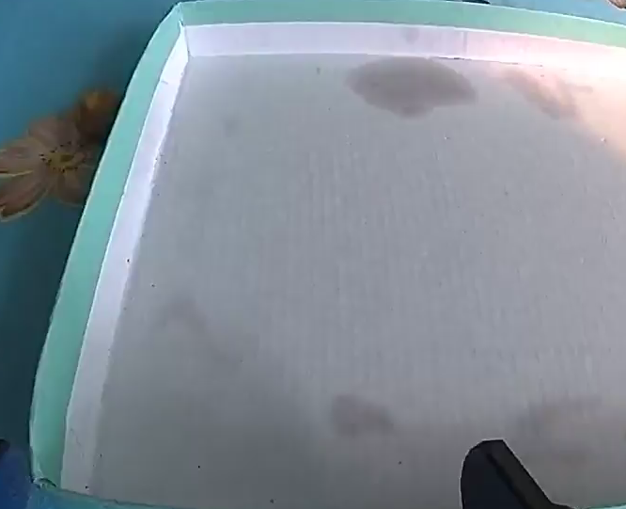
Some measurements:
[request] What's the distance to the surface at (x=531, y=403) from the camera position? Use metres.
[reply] 0.157 m
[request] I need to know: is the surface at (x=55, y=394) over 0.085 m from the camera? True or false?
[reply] true
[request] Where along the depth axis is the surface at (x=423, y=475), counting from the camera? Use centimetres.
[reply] 14.8 cm
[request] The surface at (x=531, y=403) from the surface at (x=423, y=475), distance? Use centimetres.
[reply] 3.9 cm
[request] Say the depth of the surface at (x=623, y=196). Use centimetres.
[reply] 19.8 cm
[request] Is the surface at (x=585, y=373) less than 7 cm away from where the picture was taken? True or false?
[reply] false
